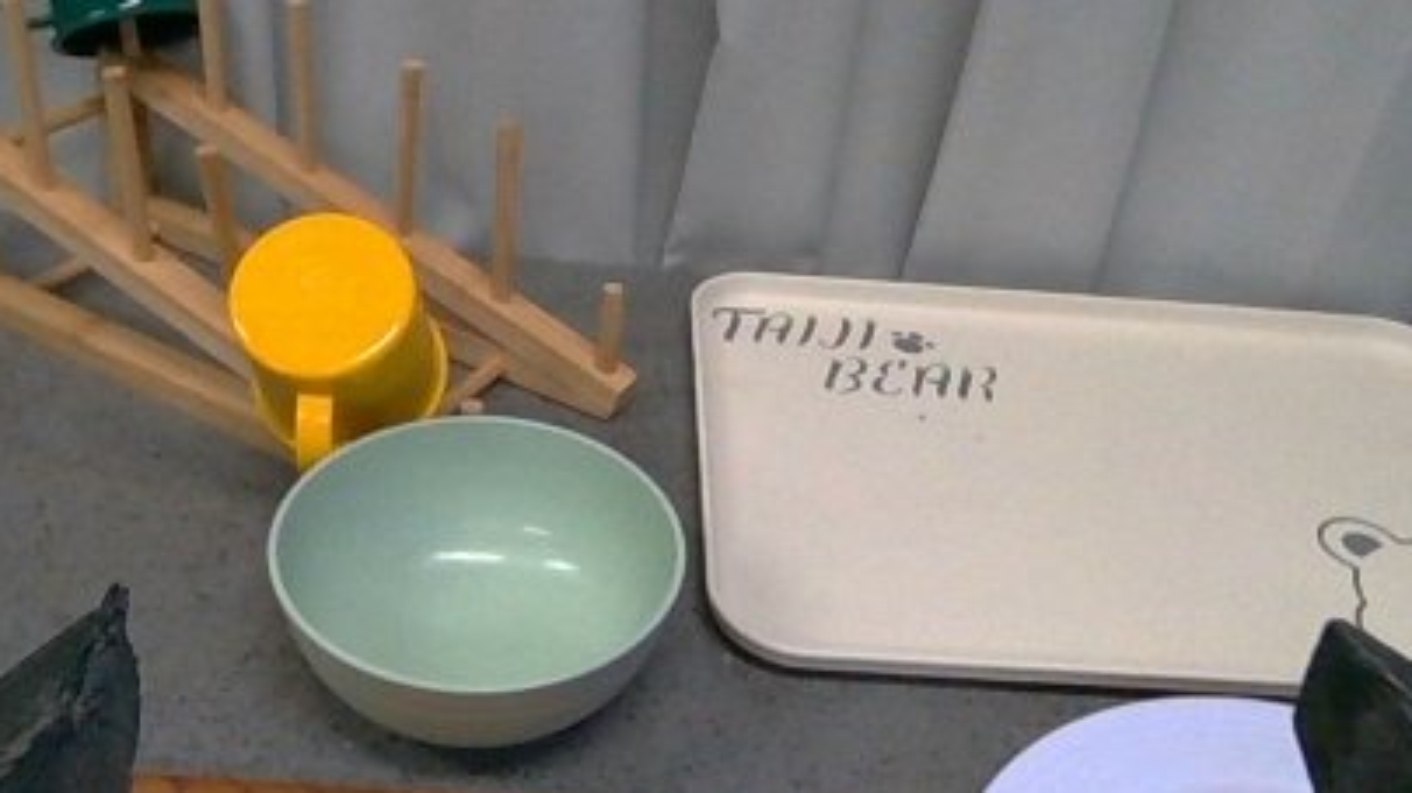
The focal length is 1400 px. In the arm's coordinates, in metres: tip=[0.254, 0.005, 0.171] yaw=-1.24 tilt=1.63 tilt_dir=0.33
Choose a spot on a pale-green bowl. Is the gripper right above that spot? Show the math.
Pale-green bowl: at (473, 585)
Where the gripper would land: below the picture
Error right in the picture ≈ -0.042 m
Error up in the picture ≈ 0.349 m
Picture right, in the arm's axes = (cos(yaw), sin(yaw)) = (cos(-1.24), sin(-1.24)) = (0.325, -0.946)
Picture up, in the arm's axes = (-sin(yaw), cos(yaw)) = (0.946, 0.325)
Move = error right × picture right + error up × picture up = -0.042 × (0.325, -0.946) + 0.349 × (0.946, 0.325) = (0.317, 0.153) m
Goal = tip + move = (0.254, 0.005) + (0.317, 0.153) = (0.571, 0.158) m
Length of the move = √(0.317² + 0.153²) = 0.352 m
Lined up (within 0.02 m)? 0.352 ≥ 0.02, so no
